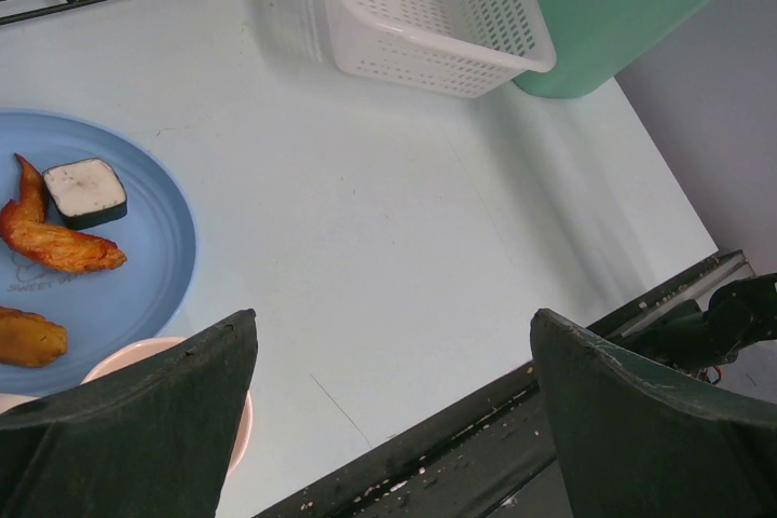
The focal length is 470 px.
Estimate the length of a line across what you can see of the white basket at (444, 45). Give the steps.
Physical size ≈ 24.8 cm
Edge pixels: (332, 48), (553, 48)
Size in the image = 553 − 332 = 221 px
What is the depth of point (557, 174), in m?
0.616
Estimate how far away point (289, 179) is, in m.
0.427
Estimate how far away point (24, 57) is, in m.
0.360
